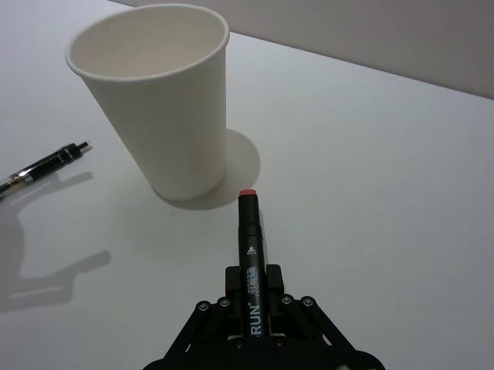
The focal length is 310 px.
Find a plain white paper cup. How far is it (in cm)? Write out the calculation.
Position in the image: (170, 116)
Opposite edges: (117, 132), (225, 57)
Size in pixels = sqrt((225 - 117)^2 + (132 - 57)^2) = 131 px
Real size ≈ 8.2 cm
Distance = focal length * real size / size in pixels = 310 * 8.2 / 131 = 19.4 cm
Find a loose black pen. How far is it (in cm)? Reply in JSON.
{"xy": [46, 165], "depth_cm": 26.0}
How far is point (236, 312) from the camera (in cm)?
15.2
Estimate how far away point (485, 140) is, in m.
0.27
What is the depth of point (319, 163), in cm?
27.0
